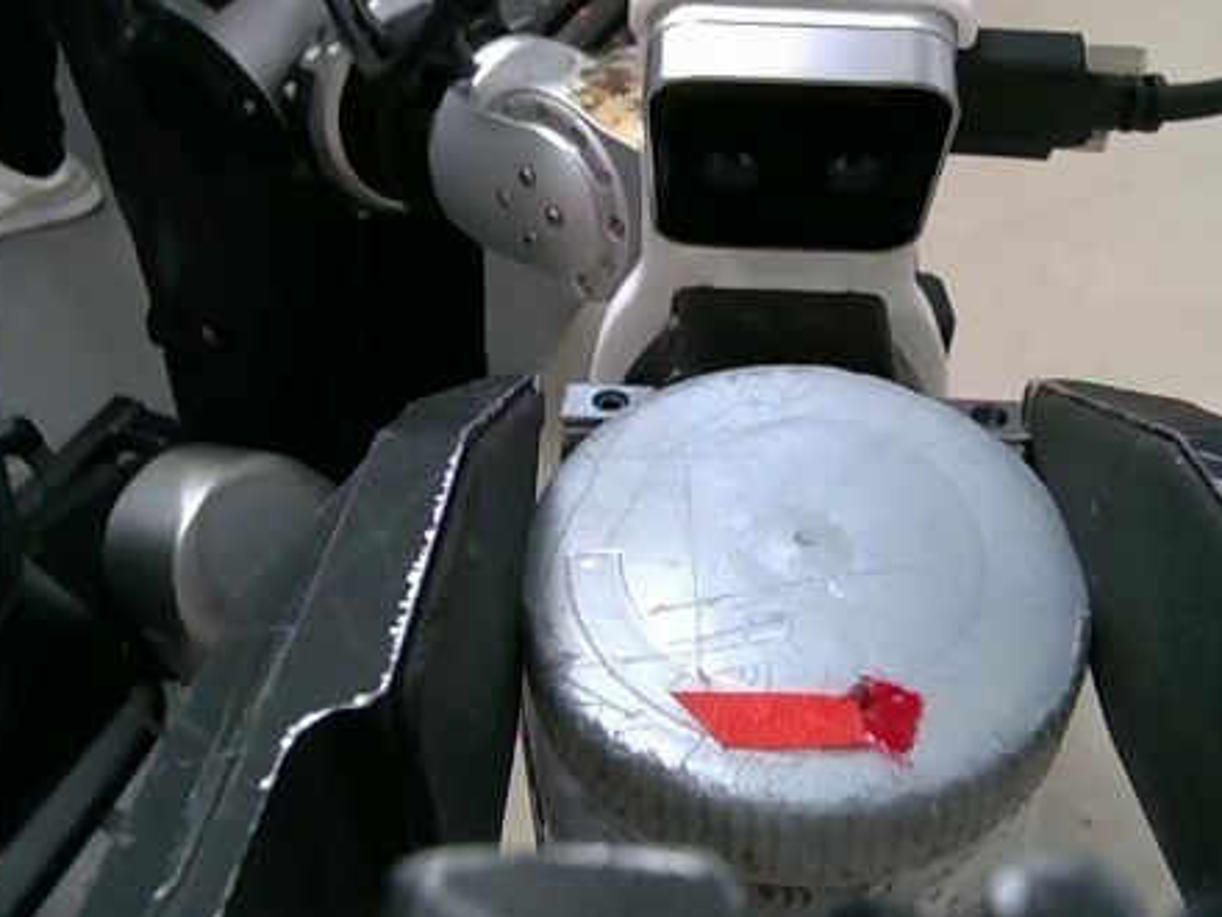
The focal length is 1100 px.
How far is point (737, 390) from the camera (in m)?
0.101
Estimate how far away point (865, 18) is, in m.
0.138
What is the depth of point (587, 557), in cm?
8.5
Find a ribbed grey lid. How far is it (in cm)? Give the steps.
Location: (773, 529)
Edge pixels: (525, 600), (1083, 650)
Apparent size = √((1083 − 525)² + (650 − 600)²) = 560 px
Real size ≈ 4.1 cm
Distance = focal length × real size / apparent size = 1100 × 4.1 / 560 = 8.1 cm
